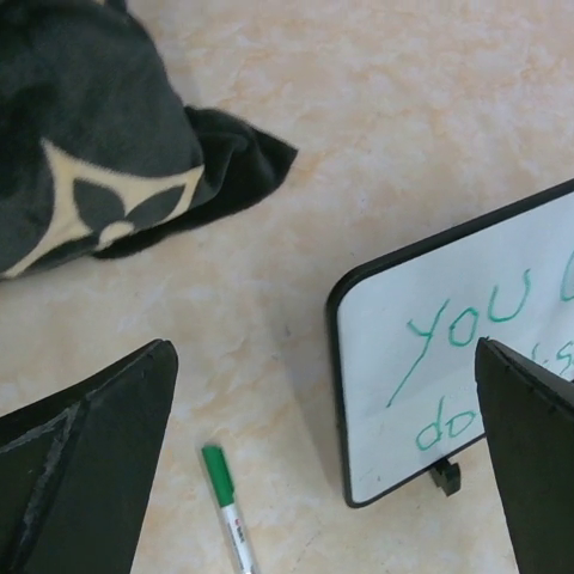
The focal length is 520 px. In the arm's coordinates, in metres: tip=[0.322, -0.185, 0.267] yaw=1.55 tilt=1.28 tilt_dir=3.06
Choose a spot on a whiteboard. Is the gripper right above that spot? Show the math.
Whiteboard: at (538, 278)
Where the gripper would land: (244, 446)
Error right in the image ~ 0.156 m
Error up in the image ~ 0.087 m
Image right, in the arm's axes = (cos(yaw), sin(yaw)) = (cos(1.55), sin(1.55)) = (0.021, 1.000)
Image up, in the arm's axes = (-sin(yaw), cos(yaw)) = (-1.000, 0.021)
Move = error right * image right + error up * image up = 0.156 * (0.021, 1.000) + 0.087 * (-1.000, 0.021) = (-0.084, 0.158) m
Goal = tip + move = (0.322, -0.185) + (-0.084, 0.158) = (0.238, -0.027) m
Length of the move = sqrt((-0.084)**2 + 0.158**2) = 0.179 m
Lined up (within 0.02 m)? 0.179 >= 0.02, so no
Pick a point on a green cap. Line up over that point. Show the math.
Green cap: at (212, 451)
Where the gripper would land: (244, 446)
Error right in the image ~ -0.023 m
Error up in the image ~ -0.004 m
Image right, in the arm's axes = (cos(yaw), sin(yaw)) = (cos(1.55), sin(1.55)) = (0.021, 1.000)
Image up, in the arm's axes = (-sin(yaw), cos(yaw)) = (-1.000, 0.021)
Move = error right * image right + error up * image up = -0.023 * (0.021, 1.000) + (-0.004) * (-1.000, 0.021) = (0.004, -0.023) m
Goal = tip + move = (0.322, -0.185) + (0.004, -0.023) = (0.326, -0.208) m
Length of the move = sqrt(0.004**2 + (-0.023)**2) = 0.023 m
Lined up before the move (within 0.02 m)? 0.023 >= 0.02, so no
